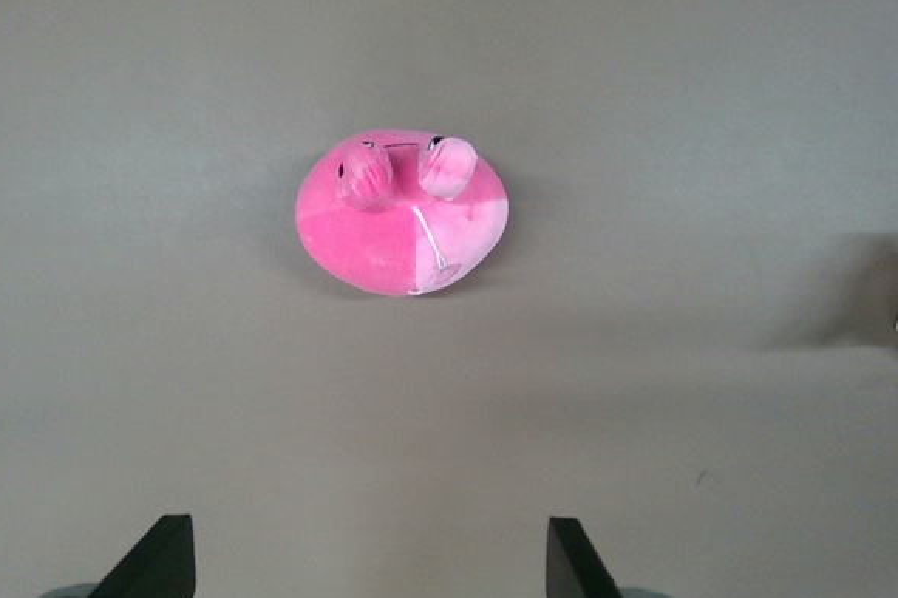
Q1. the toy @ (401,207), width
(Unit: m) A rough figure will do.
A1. 0.18 metres

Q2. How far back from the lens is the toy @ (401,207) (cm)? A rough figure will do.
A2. 47 centimetres

